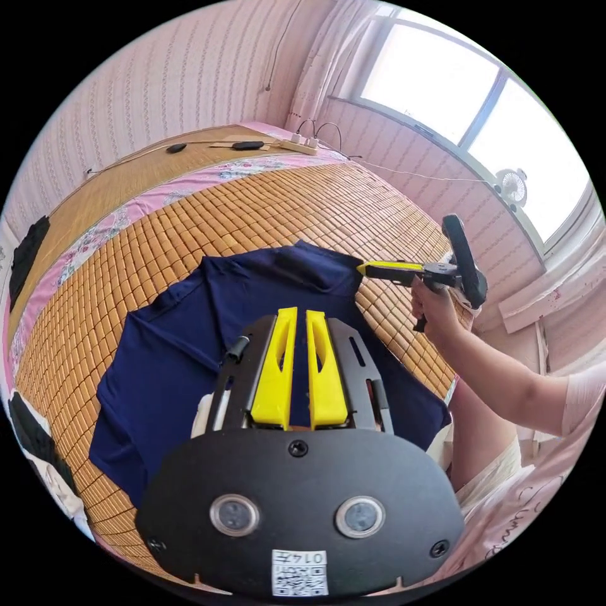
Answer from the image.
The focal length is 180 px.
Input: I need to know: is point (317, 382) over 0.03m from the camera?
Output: yep
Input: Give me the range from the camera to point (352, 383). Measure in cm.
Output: Point (352, 383) sits about 7cm away.
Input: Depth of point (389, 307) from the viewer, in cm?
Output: The depth is 39cm.
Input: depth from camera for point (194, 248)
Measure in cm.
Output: I'd say 34cm.
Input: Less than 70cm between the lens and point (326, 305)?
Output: yep
